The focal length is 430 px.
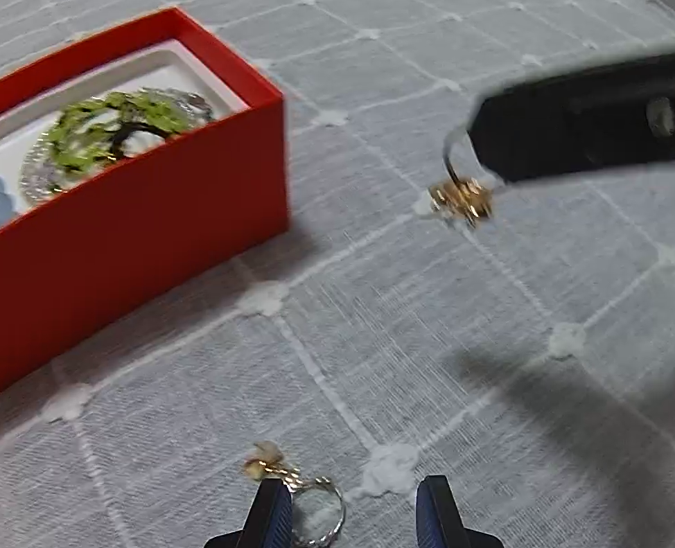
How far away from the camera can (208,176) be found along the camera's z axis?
142 millimetres

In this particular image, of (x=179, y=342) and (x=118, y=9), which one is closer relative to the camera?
(x=179, y=342)

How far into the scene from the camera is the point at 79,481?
4.79 inches

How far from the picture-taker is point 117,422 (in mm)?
134

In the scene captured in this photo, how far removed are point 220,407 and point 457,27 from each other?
0.282m

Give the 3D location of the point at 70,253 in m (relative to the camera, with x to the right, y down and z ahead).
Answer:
(-0.075, -0.008, 0.127)

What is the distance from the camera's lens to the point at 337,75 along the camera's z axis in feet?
0.823

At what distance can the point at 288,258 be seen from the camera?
0.173 meters

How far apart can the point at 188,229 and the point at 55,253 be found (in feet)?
0.141

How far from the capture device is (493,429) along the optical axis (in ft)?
0.434

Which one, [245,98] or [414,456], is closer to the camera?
[414,456]

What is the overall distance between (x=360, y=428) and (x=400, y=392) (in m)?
0.016

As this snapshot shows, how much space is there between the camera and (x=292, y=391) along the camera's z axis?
14.2cm

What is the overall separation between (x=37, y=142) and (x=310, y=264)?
0.113 m

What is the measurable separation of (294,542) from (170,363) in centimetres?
6.7

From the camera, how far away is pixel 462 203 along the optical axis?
0.355 ft

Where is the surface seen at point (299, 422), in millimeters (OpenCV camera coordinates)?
(-11, 42, 136)

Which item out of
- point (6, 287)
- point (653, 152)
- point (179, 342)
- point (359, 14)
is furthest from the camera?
point (359, 14)

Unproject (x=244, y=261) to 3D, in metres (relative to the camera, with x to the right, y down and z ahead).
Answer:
(-0.032, -0.005, 0.173)

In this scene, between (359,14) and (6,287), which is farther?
(359,14)

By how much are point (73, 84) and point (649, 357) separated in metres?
0.236

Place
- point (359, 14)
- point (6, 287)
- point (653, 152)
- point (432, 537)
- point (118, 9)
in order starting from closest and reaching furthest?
1. point (653, 152)
2. point (432, 537)
3. point (6, 287)
4. point (359, 14)
5. point (118, 9)

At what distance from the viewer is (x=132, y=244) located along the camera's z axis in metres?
0.141
